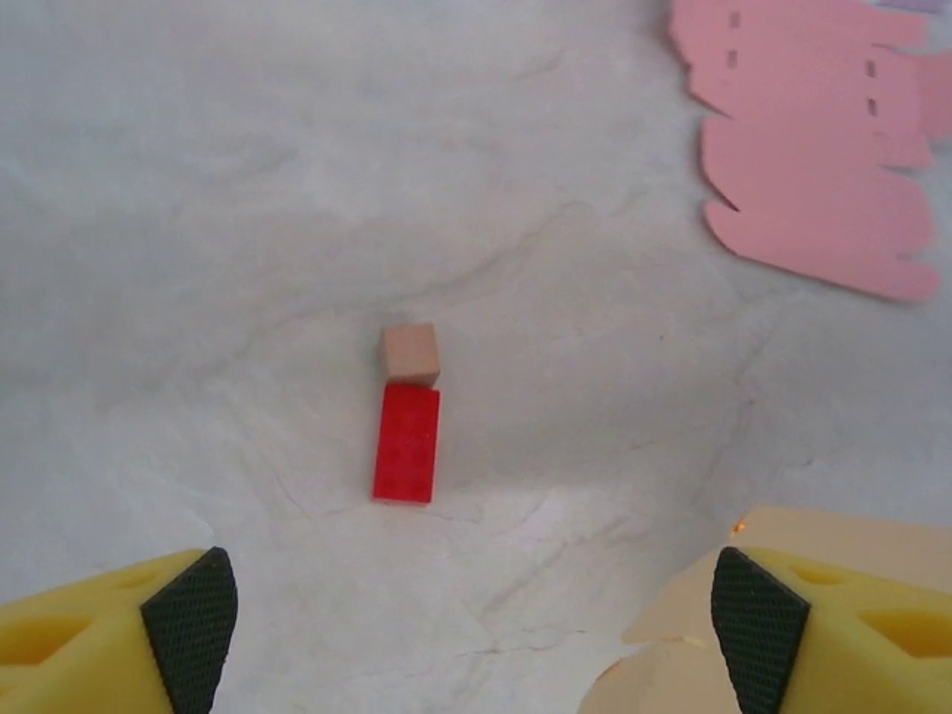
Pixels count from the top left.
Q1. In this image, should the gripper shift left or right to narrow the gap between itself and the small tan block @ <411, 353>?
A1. Left.

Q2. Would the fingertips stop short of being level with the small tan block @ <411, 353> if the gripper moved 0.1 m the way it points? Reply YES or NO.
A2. YES.

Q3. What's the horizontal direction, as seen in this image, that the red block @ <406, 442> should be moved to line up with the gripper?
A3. Right.

